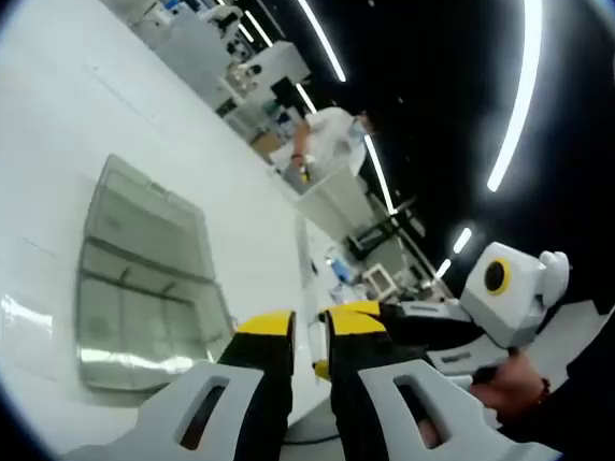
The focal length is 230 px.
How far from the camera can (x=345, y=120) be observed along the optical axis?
1509 mm

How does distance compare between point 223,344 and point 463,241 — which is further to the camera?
point 463,241

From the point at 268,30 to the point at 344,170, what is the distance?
4.64 metres

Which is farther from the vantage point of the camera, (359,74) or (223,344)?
(359,74)

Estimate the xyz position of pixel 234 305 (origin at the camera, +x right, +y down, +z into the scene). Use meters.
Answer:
(-0.107, 0.114, 0.316)

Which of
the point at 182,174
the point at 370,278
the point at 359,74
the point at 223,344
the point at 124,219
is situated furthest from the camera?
the point at 359,74

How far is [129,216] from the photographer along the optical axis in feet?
0.62

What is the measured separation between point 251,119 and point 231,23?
1.45 meters

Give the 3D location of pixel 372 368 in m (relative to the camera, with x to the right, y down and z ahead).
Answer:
(0.020, 0.043, 0.060)

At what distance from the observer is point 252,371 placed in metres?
0.06

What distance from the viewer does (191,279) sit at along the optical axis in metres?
0.22

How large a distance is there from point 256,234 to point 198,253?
0.29m

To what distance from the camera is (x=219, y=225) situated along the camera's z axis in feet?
1.39

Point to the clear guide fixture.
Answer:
(137, 273)

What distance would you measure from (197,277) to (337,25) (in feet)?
13.54

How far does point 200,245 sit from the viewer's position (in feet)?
0.90

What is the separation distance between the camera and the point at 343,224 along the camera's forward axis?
1612 mm

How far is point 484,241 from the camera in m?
3.05
